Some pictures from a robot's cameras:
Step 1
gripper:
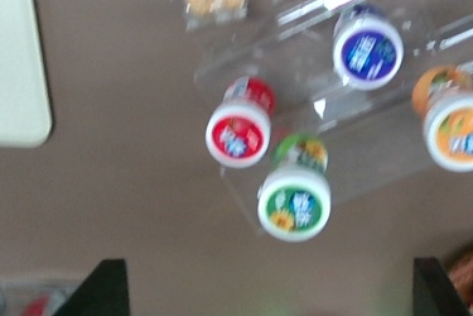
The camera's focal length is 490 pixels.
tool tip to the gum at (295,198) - 21.2 cm
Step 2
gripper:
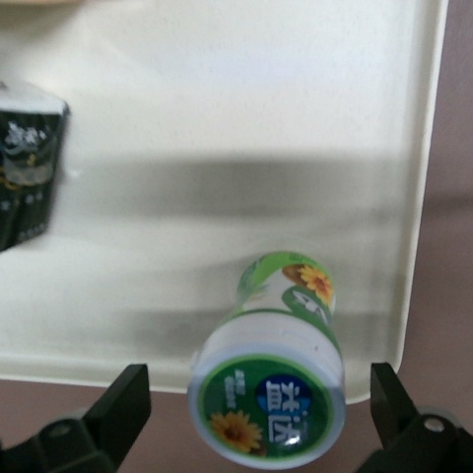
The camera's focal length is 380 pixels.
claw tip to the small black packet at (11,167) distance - 13.3 cm
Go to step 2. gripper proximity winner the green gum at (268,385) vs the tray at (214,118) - the green gum
